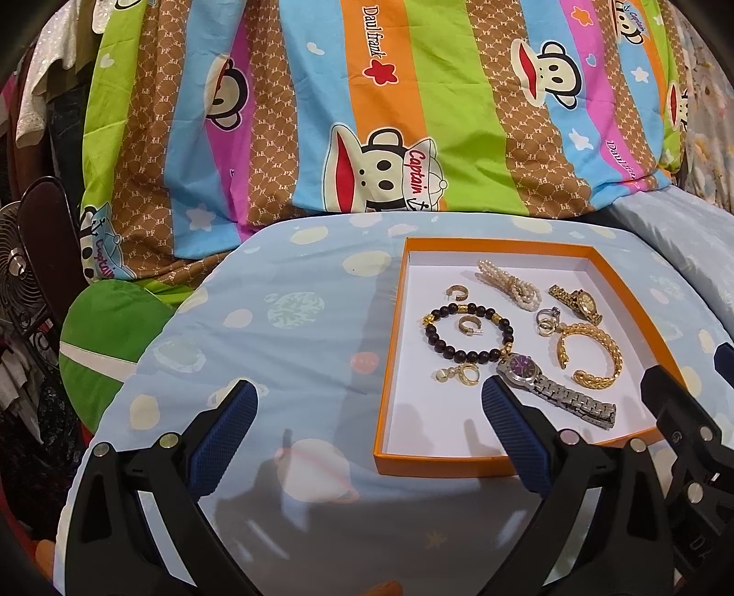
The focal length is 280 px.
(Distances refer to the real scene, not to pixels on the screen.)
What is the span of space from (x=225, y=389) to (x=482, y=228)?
1.099ft

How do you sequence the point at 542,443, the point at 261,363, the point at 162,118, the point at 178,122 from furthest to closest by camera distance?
the point at 178,122
the point at 162,118
the point at 261,363
the point at 542,443

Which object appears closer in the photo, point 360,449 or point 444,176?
point 360,449

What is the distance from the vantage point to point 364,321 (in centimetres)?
22.2

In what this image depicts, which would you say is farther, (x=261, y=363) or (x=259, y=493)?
(x=261, y=363)

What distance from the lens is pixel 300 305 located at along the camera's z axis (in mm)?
246

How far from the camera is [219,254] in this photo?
493 mm

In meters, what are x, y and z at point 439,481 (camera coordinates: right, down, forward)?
(0.037, 0.093, 0.118)

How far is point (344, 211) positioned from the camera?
0.46 m

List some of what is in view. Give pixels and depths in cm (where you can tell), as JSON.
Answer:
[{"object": "light blue spotted cloth", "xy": [285, 330], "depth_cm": 22.1}, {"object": "orange tray", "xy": [394, 350], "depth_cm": 16.5}, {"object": "gold bangle", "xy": [615, 353]}, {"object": "dark bead bracelet", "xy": [441, 342]}, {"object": "silver watch", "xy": [564, 394], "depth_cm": 13.5}, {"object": "green cushion", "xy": [106, 330]}]

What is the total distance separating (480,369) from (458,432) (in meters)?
0.05

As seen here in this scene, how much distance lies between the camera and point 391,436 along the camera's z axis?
0.14 m

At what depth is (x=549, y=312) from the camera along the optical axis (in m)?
0.20

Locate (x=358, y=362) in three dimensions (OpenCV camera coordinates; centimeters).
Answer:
(-0.5, 4.4, 19.0)

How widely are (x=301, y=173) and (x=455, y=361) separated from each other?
43.1 cm

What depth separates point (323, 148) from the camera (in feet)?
1.47

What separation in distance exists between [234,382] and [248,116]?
566mm

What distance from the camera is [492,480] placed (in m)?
0.11
